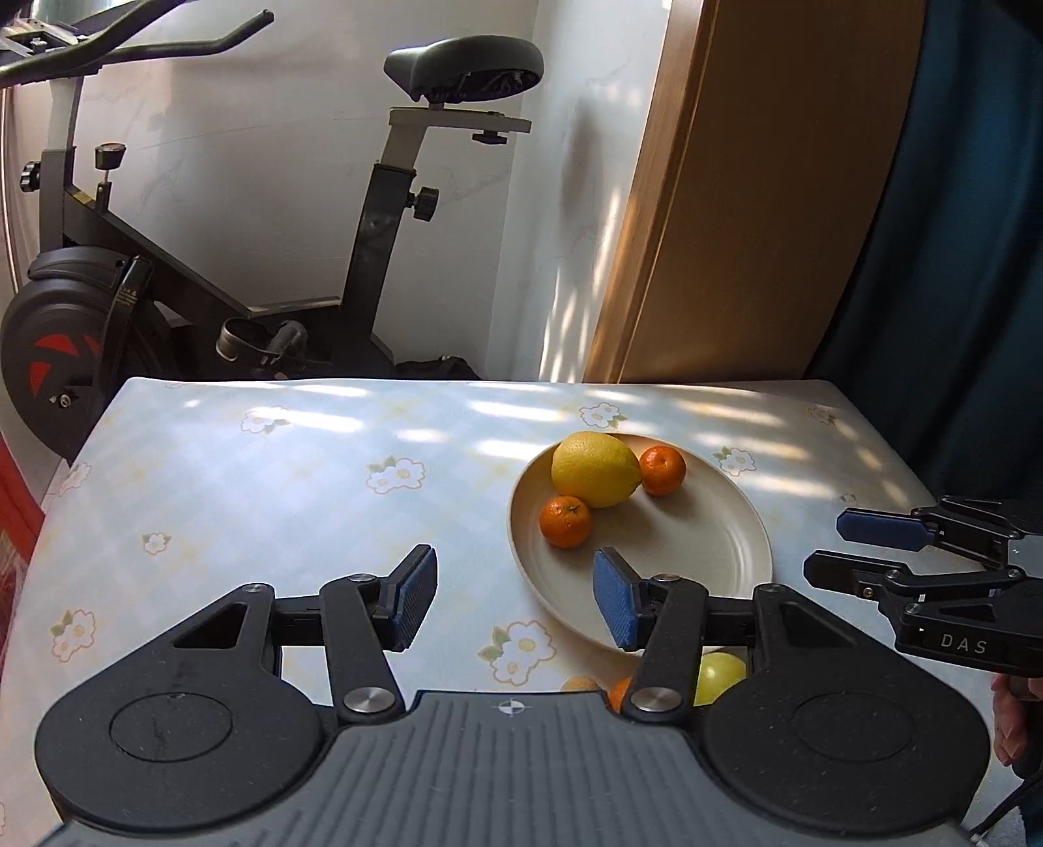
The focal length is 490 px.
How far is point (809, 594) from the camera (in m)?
0.322
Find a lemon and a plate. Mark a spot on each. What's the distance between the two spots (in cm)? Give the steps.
Lemon: pixel (595, 468), depth ≈ 32.8 cm
Plate: pixel (704, 533), depth ≈ 35.1 cm
Offset in the image plane ≈ 10.5 cm
Depth offset = 35.1 − 32.8 = 2.3 cm
Straight-line distance = √(offset in the image plane² + depth offset²) = √(10.5² + 2.3²) = 10.7 cm
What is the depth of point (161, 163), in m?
0.660
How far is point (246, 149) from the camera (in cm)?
71.1
